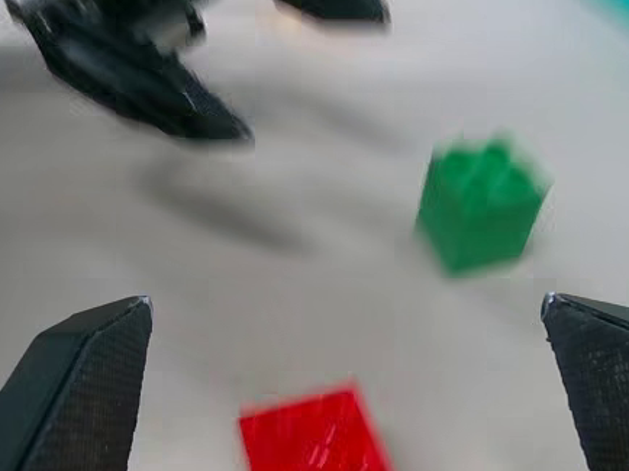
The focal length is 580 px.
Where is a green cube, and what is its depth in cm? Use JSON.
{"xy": [483, 197], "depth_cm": 18.9}
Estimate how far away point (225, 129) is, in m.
0.160
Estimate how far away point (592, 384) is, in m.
0.086
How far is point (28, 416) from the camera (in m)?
0.063
